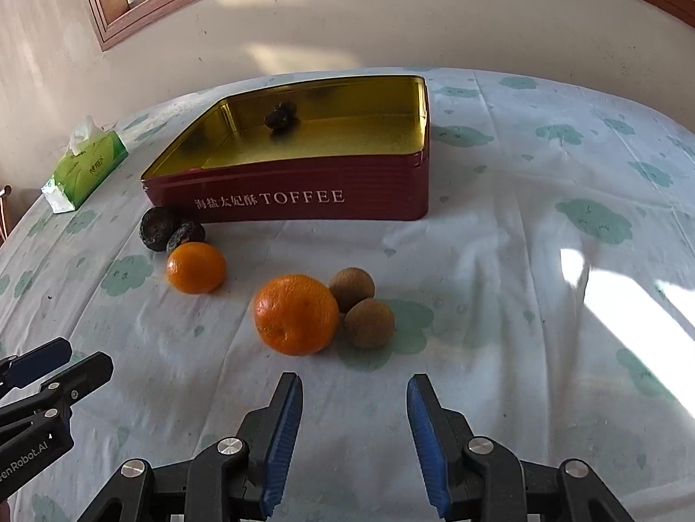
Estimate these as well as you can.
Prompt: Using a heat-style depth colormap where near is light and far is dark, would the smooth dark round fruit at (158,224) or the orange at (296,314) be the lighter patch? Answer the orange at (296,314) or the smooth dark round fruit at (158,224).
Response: The orange

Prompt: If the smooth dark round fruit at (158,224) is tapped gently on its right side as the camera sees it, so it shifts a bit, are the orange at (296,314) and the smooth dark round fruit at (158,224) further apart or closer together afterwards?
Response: Further apart

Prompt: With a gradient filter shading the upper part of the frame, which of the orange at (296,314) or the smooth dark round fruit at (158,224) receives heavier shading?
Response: The smooth dark round fruit

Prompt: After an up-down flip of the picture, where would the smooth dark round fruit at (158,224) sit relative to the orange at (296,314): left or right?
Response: Left

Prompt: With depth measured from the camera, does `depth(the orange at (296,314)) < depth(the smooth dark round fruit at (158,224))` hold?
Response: Yes

